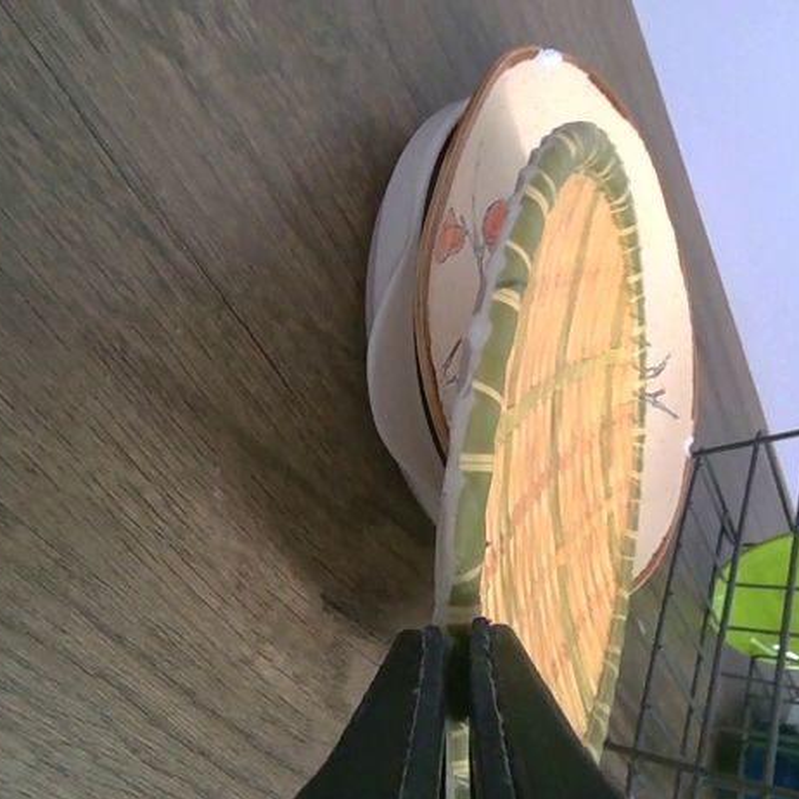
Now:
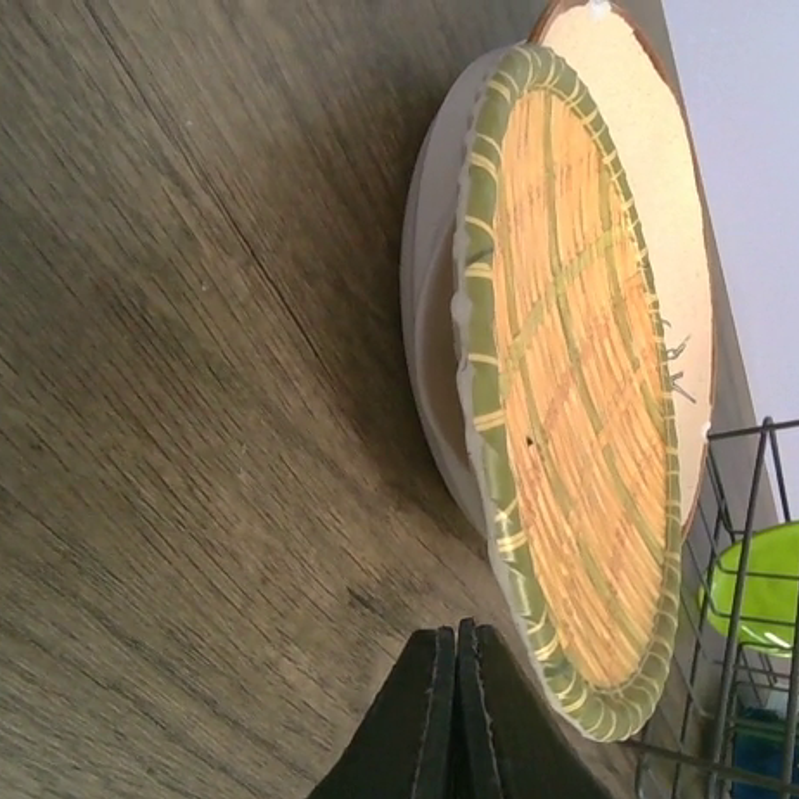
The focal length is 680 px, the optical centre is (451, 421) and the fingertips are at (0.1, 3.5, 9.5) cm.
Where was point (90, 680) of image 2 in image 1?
[79, 668]
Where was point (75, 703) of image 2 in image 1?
[66, 687]
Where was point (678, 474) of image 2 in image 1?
[640, 501]
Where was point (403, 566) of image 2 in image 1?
[377, 575]
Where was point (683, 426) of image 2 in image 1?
[664, 443]
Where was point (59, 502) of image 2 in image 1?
[51, 516]
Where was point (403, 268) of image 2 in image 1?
[367, 303]
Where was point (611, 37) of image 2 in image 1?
[565, 84]
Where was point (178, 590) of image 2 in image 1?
[159, 593]
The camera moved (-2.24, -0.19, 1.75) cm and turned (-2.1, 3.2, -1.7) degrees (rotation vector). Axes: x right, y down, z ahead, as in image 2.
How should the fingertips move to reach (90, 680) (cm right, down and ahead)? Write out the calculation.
Match in image 1: (79, 668)
Lens distortion: small
Corrected for the turn = (79, 668) rotated by (2.1, -3.2, 1.7) degrees = (26, 636)
Disparity in x = 26 - 90 = -64 px
Pixels from centre = 26 - 451 = -425 px
Depth = (focal length * move right - pixels from centre * move ahead) / disparity = (680 * (-2.24) - (-425) * 1.75) / (-64) = (-1523.2 - (-743.75)) / (-64) = -779.45 / (-64) = 12.2 cm
Right of the camera = (x - centre x) * depth / focal length = (90 - 451) * 12.2 / 680 = -6.5 cm
Down from the camera = (y - centre y) * depth / focal length = (680 - 421) * 12.2 / 680 = 4.6 cm
From the fingertips = (right, down, depth) - fingertips = (-6.5, 4.6, 12.2) - (0.1, 3.5, 9.5) = (-6.6, 1.1, 2.7) cm
Between the fingers? no
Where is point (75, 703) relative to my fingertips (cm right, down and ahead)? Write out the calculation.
Match in image 1: (66, 687)
Lens distortion: small
Corrected for the turn = (66, 687) rotated by (2.1, -3.2, 1.7) degrees = (12, 655)
Disparity in x = 12 - 75 = -63 px
Pixels from centre = 12 - 451 = -439 px
Depth = (focal length * move right - pixels from centre * move ahead) / disparity = (680 * (-2.24) - (-439) * 1.75) / (-63) = (-1523.2 - (-768.25)) / (-63) = -754.95 / (-63) = 12.0 cm
Right of the camera = (x - centre x) * depth / focal length = (75 - 451) * 12.0 / 680 = -6.6 cm
Down from the camera = (y - centre y) * depth / focal length = (703 - 421) * 12.0 / 680 = 5.0 cm
From the fingertips = (right, down, depth) - fingertips = (-6.6, 5.0, 12.0) - (0.1, 3.5, 9.5) = (-6.7, 1.5, 2.5) cm
Between the fingers? no
